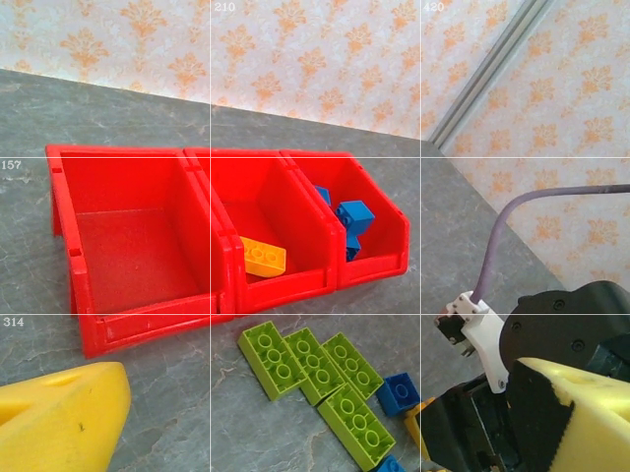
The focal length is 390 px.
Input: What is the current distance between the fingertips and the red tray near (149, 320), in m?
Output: 0.243 meters
